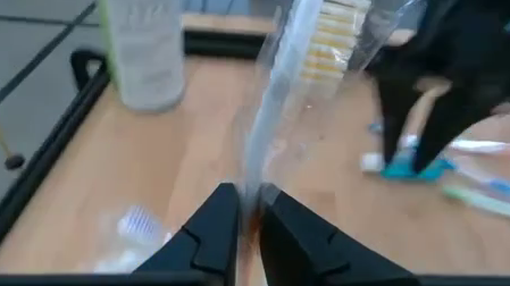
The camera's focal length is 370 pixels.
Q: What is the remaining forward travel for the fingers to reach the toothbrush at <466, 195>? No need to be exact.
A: 11 inches
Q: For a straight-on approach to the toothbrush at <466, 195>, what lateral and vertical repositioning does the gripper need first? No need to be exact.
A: right: 11 inches; down: 6 inches
